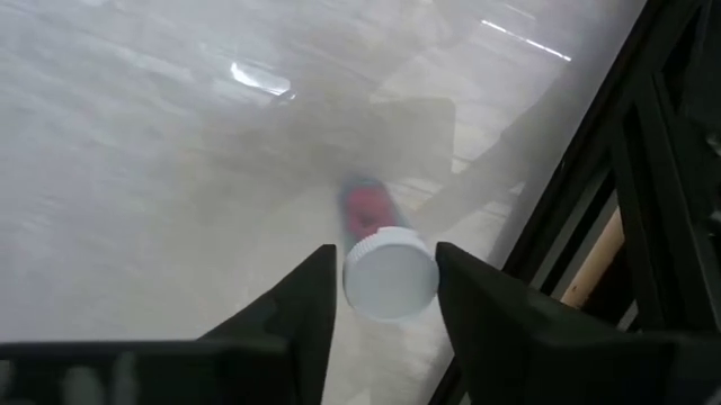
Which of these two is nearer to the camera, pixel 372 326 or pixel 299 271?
pixel 299 271

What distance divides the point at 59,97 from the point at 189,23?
0.199ft

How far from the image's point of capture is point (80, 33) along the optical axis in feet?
0.434

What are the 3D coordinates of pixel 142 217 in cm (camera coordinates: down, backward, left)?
(0.8, -16.0, 9.5)

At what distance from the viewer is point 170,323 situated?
18.2cm

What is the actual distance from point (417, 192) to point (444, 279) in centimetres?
6.0

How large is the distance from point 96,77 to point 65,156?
0.037 metres

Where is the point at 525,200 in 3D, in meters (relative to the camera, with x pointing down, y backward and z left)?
(0.000, -0.160, -0.073)

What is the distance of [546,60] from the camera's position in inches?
5.44

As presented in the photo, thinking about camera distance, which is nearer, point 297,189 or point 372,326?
point 297,189

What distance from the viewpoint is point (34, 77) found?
13.7 centimetres

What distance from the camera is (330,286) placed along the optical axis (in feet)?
0.285

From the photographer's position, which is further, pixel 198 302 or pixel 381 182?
pixel 198 302

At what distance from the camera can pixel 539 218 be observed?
0.154m

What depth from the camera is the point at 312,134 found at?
0.485 feet

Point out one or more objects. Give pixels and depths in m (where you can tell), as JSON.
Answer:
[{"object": "black frame rail", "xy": [631, 169]}, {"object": "small red medicine bottle", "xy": [363, 207], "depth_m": 0.160}]

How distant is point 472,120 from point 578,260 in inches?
2.81

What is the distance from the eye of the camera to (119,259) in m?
0.168
